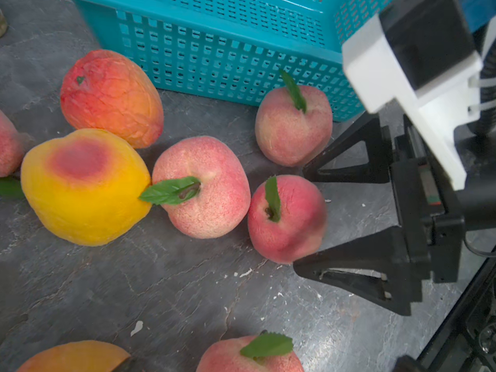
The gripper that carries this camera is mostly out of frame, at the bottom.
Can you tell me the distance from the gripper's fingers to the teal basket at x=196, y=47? 23.5 centimeters from the fingertips.
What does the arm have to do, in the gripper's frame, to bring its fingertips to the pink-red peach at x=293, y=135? It's 2.6 centimeters to the right, 4.2 centimeters up and 19.0 centimeters forward.
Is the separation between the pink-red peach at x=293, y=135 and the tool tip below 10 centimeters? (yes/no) No.
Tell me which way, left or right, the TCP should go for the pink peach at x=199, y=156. Going by the photo, left.
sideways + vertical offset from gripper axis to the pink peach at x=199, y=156 To line the gripper up with the pink peach at x=199, y=156 in its own frame, it should move 4.9 centimeters to the left and 3.9 centimeters up.
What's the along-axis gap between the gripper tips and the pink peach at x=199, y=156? Approximately 13.1 centimeters.
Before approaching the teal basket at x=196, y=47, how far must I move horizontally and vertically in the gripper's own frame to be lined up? In the tool frame, pointing the fingers straight at the teal basket at x=196, y=47 calls for a shift of 5.9 centimeters to the left and 10.9 centimeters up.
